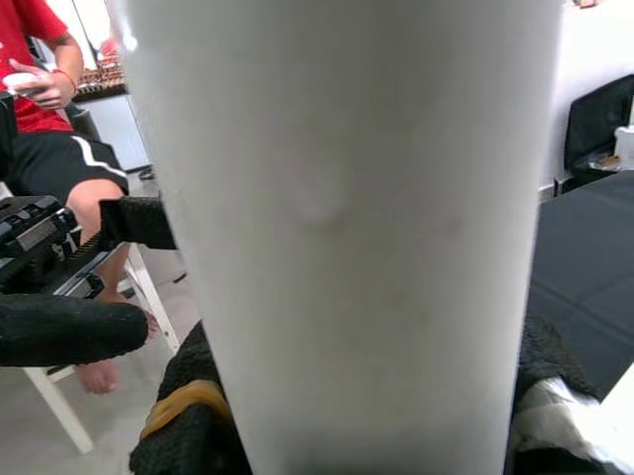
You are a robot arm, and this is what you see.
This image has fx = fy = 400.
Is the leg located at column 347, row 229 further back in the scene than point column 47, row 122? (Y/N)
N
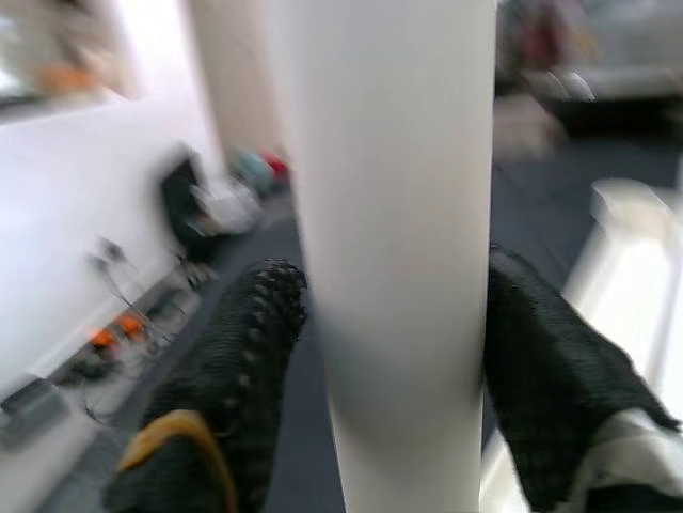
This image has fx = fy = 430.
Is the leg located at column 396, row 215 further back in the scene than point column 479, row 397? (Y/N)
N
